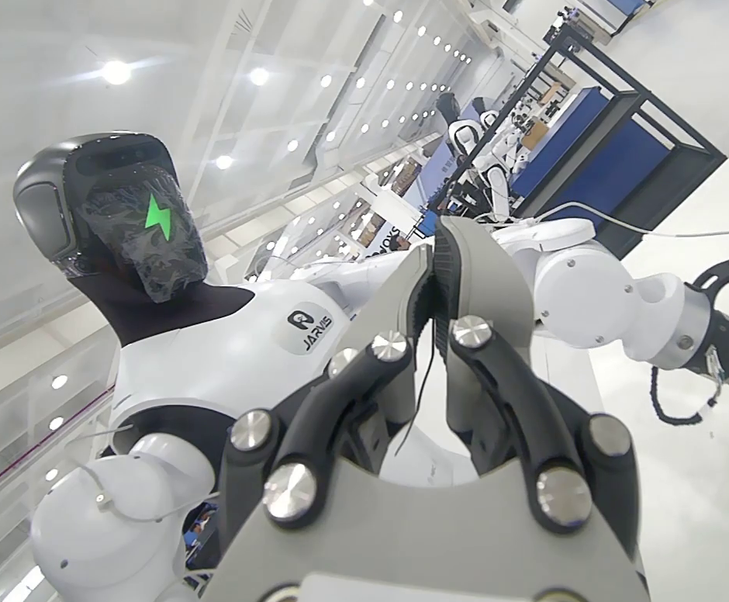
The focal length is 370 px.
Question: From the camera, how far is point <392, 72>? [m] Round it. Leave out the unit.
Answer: 5.99

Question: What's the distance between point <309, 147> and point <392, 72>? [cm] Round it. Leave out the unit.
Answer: 198

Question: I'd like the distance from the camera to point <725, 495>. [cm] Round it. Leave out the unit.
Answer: 34

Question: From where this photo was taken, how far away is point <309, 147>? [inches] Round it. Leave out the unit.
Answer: 250

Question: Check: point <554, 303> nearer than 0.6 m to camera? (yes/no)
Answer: yes

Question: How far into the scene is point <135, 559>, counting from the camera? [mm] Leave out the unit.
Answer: 389

